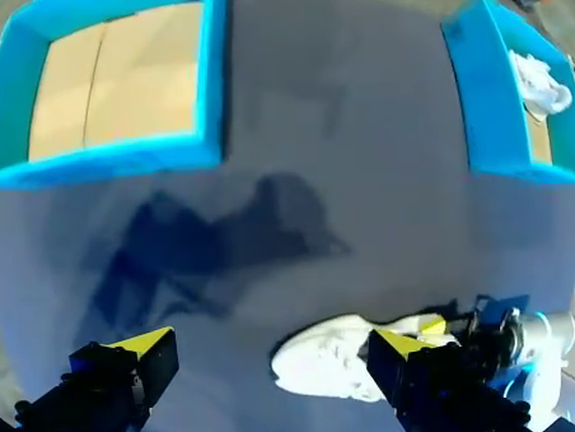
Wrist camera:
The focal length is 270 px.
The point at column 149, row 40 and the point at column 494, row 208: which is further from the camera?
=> point at column 494, row 208
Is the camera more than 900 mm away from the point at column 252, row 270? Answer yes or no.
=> No
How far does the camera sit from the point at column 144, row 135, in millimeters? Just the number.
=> 324
